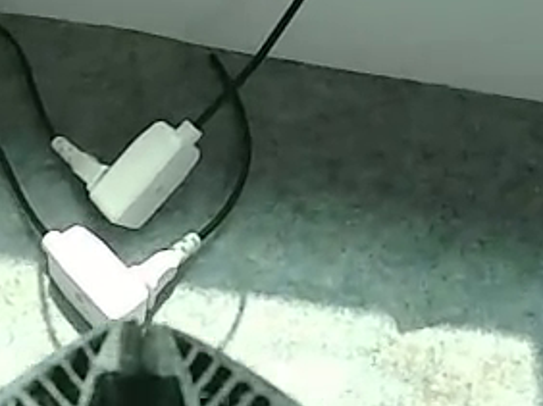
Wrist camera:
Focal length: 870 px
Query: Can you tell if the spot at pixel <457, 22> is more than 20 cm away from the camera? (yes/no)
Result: yes
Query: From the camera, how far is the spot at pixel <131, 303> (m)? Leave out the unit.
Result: 0.37
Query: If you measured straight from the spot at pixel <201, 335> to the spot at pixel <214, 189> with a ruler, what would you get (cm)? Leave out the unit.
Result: 8
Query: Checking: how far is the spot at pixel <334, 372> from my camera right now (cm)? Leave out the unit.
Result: 40
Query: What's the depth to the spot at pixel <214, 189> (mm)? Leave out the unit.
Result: 438
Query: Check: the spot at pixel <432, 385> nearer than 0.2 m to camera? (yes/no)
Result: no
